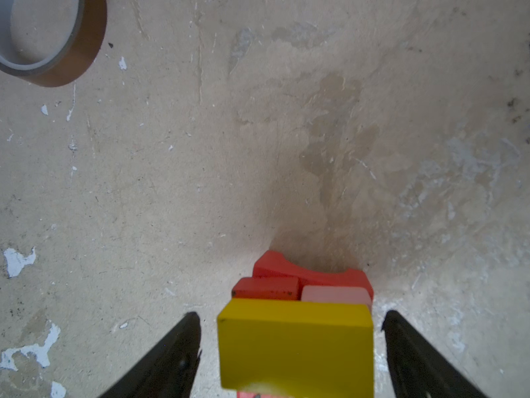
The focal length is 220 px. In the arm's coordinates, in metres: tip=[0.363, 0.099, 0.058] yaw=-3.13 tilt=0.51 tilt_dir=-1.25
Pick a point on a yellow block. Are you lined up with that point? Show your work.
Yellow block: at (296, 349)
Spot straight below the gripper: (288, 326)
Gap right in the picture: about 0.005 m
Gap up in the picture: about -0.002 m
Picture right, in the arm's axes = (cos(yaw), sin(yaw)) = (cos(-3.13), sin(-3.13)) = (-1.000, -0.012)
Picture up, in the arm's axes = (-sin(yaw), cos(yaw)) = (0.012, -1.000)
Move = gap right * picture right + gap up * picture up = 0.005 * (-1.000, -0.012) + (-0.002) * (0.012, -1.000) = (-0.005, 0.002) m
Target = tip + move = (0.363, 0.099) + (-0.005, 0.002) = (0.358, 0.101) m
Length of the move = sqrt((-0.005)^2 + 0.002^2) = 0.005 m
Lined up (within 0.02 m)? 0.005 < 0.02, so yes
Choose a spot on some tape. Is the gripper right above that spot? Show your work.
Tape: at (64, 65)
Spot straight below the gripper: (288, 326)
Gap right in the picture: about -0.158 m
Gap up in the picture: about 0.136 m
Picture right, in the arm's axes = (cos(yaw), sin(yaw)) = (cos(-3.13), sin(-3.13)) = (-1.000, -0.012)
Picture up, in the arm's axes = (-sin(yaw), cos(yaw)) = (0.012, -1.000)
Move = gap right * picture right + gap up * picture up = -0.158 * (-1.000, -0.012) + 0.136 * (0.012, -1.000) = (0.160, -0.134) m
Target = tip + move = (0.363, 0.099) + (0.160, -0.134) = (0.523, -0.035) m
Length of the move = sqrt(0.160^2 + (-0.134)^2) = 0.209 m
Lined up (within 0.02 m)? 0.209 >= 0.02, so no
